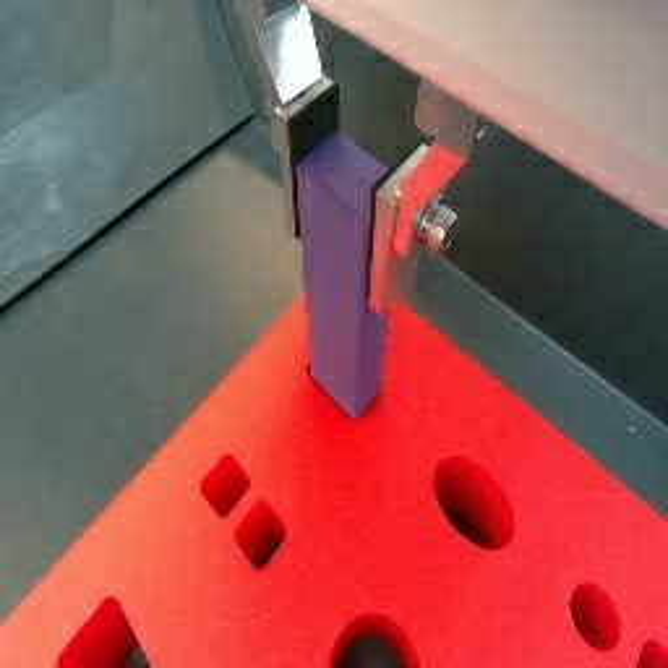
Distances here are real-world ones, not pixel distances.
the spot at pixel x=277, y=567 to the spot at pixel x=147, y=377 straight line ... 15.4 centimetres
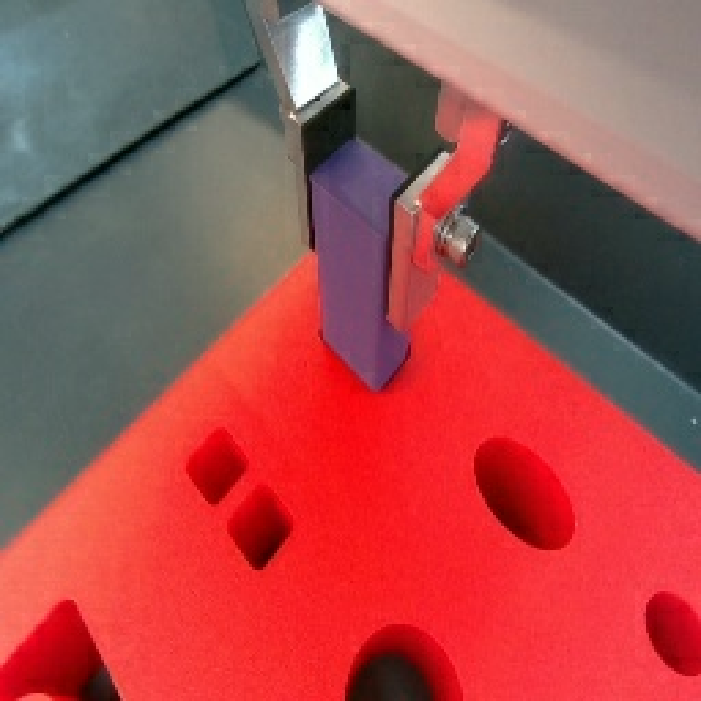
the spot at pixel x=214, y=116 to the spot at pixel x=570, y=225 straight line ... 26.7 centimetres
